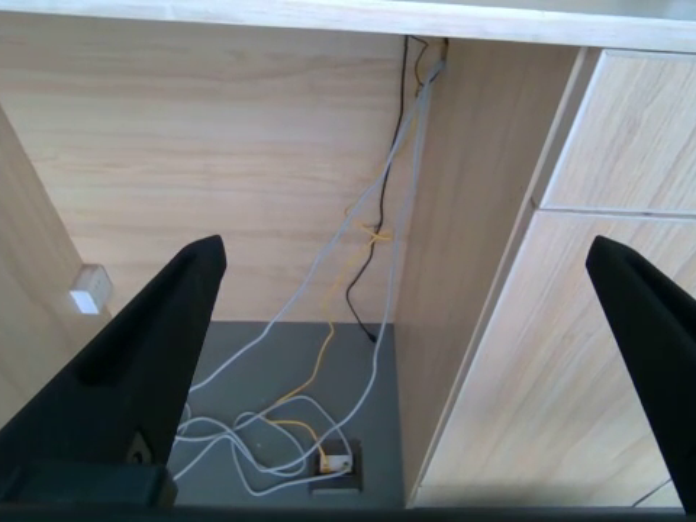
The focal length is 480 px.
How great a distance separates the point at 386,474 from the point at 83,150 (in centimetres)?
88.0

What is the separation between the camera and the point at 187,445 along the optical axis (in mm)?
1093

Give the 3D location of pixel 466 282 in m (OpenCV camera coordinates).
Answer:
(0.140, 0.027, 0.580)

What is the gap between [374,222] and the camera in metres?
1.050

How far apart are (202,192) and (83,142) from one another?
8.69 inches

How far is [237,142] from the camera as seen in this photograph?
934 millimetres

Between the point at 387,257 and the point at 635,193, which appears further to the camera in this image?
the point at 387,257

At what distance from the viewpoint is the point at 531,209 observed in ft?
1.311

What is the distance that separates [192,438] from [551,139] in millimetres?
999

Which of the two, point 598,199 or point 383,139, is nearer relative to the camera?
point 598,199

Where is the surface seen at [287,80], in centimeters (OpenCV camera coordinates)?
(-9.9, -30.0, 84.7)

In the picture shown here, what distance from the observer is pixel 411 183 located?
0.965 meters

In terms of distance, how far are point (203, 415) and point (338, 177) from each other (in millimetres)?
614

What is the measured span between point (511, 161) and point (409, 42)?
1.408 feet

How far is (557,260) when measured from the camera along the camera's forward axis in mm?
432

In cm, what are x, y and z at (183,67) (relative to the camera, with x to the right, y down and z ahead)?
(-26.9, -31.7, 84.3)

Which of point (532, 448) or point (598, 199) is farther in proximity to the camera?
point (532, 448)

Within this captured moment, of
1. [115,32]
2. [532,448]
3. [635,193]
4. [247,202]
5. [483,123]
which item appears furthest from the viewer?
[247,202]

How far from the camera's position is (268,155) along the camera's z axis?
952mm

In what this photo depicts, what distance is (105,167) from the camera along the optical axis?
0.984 meters

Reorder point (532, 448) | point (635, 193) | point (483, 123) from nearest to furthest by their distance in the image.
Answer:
point (635, 193) → point (483, 123) → point (532, 448)

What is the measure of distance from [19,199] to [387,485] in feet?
2.964

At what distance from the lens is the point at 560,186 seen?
375 mm
